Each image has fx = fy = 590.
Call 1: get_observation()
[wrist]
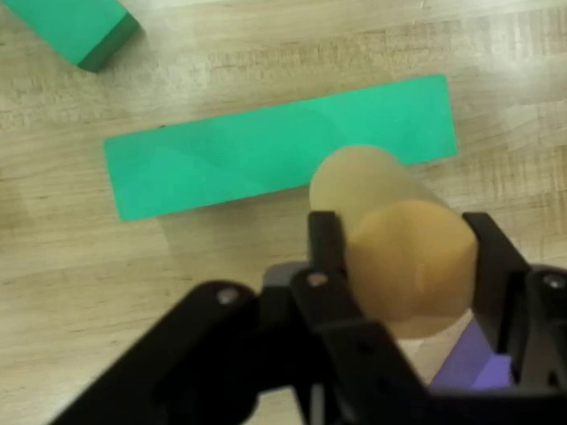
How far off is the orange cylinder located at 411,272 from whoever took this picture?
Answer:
15.0 cm
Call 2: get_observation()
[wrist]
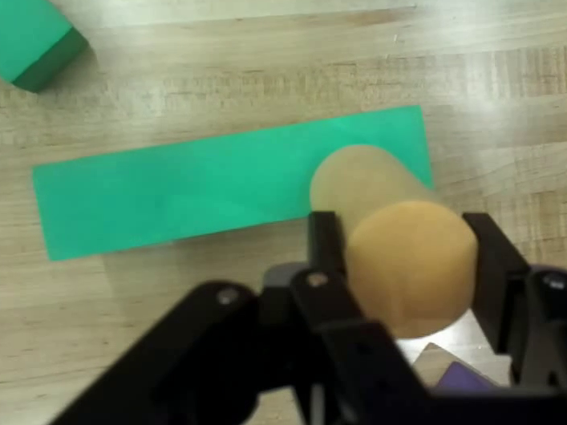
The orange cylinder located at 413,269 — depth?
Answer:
14.9 cm
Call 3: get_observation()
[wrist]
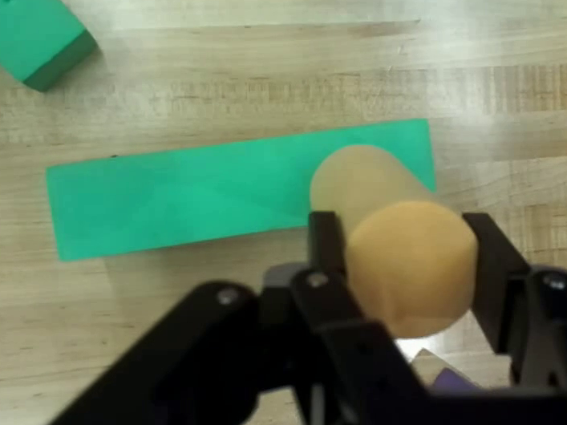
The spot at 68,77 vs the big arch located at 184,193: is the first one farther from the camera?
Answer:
yes
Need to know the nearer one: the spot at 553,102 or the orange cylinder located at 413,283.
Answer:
the orange cylinder located at 413,283
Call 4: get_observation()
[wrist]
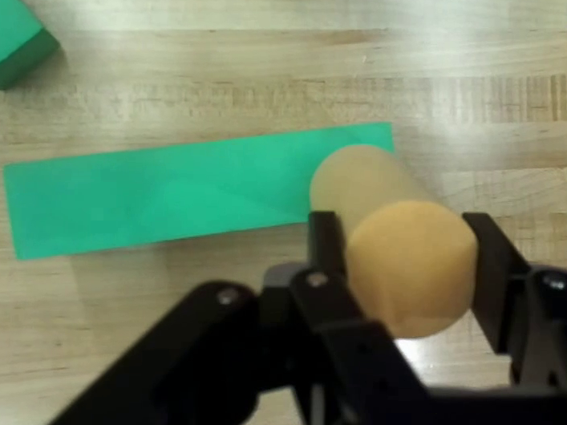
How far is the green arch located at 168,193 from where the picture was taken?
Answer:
22.7 cm
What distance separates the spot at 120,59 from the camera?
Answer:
29.4 cm
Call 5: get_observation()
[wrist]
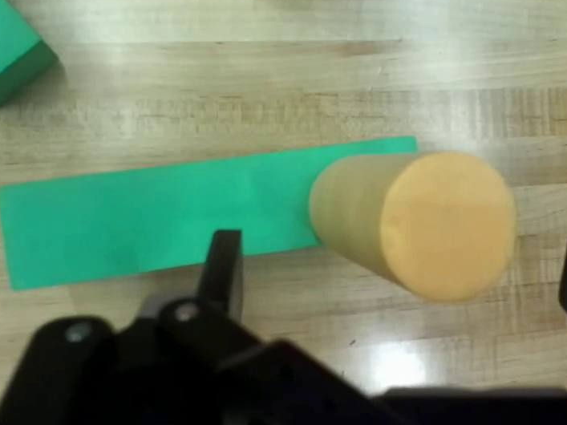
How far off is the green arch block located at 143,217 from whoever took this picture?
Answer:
20.7 cm
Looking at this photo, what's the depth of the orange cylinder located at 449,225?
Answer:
14.2 cm
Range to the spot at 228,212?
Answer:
21.1 cm
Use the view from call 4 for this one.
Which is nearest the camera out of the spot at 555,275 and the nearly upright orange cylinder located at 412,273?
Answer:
the spot at 555,275
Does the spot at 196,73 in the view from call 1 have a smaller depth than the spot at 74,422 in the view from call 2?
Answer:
no
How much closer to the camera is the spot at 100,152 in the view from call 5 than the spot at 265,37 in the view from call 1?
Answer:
4.2 cm
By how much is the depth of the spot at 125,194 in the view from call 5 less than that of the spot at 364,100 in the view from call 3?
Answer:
10.6 cm
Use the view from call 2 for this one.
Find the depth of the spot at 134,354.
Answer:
10.1 cm
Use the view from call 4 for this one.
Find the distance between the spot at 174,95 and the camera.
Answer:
29.9 cm
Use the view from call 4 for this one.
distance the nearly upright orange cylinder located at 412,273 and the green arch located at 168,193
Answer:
11.2 cm
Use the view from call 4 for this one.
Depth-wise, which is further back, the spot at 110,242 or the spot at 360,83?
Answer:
the spot at 360,83
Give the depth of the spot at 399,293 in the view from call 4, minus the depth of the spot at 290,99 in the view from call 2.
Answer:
-15.3 cm
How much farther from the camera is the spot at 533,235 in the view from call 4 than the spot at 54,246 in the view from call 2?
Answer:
11.5 cm
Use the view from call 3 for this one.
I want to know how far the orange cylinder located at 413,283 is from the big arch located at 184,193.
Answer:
10.8 cm
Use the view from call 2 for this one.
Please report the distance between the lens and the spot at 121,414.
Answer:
8.8 cm
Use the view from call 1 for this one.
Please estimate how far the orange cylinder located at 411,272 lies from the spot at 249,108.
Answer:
19.7 cm
